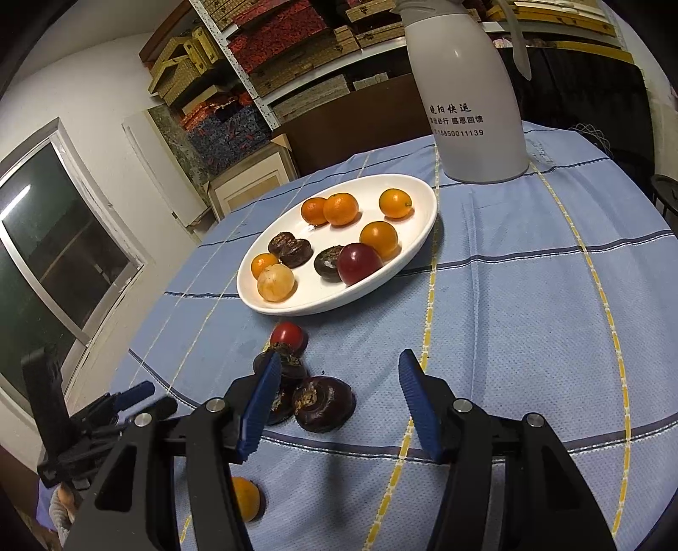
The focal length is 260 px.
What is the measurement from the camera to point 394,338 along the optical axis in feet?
0.658

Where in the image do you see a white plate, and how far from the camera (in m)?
[330,304], 0.215 m

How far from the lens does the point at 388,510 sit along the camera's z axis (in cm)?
11.1

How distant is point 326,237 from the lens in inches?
13.59

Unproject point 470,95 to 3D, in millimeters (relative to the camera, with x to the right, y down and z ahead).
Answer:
(151, -226, 214)

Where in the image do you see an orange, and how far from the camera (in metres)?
[246, 498], 0.125 metres

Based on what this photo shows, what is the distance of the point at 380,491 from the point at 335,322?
15.1 cm

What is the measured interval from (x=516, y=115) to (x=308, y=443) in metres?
0.425

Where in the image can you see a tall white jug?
(475, 106)

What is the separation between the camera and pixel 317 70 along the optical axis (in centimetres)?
83.4

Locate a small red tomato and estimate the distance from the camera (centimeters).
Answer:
(288, 335), 22.1 centimeters

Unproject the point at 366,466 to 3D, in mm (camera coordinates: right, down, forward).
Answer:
(16, 113, 138)

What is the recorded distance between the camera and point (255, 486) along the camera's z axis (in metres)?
0.143

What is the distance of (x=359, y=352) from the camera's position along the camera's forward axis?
20.6 centimetres

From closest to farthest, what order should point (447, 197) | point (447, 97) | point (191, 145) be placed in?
1. point (447, 97)
2. point (447, 197)
3. point (191, 145)

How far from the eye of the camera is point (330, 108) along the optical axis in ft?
3.111

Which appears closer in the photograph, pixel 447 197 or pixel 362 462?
pixel 362 462

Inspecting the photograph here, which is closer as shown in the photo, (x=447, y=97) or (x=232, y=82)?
(x=447, y=97)

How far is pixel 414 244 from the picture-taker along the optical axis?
0.207m

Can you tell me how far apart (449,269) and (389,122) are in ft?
3.232

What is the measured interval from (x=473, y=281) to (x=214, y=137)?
5.345 feet
